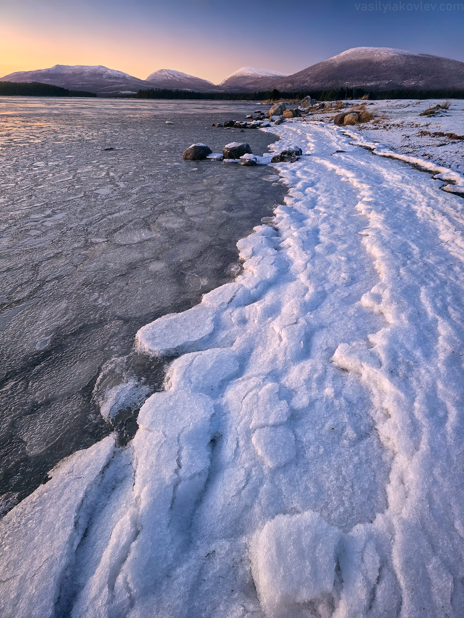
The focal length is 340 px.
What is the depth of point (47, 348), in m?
2.079
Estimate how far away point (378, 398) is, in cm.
182.9
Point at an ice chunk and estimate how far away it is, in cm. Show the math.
Pixel: (176, 332)
Endpoints: (137, 345), (213, 317)
Apparent size = sqrt((213 - 137)**2 + (345 - 317)**2) = 81 px
Real size ~ 50.5 cm
Depth = focal length * real size / apparent size = 340 * 50.5 / 81 = 212.0 cm
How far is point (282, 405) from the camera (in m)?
1.779
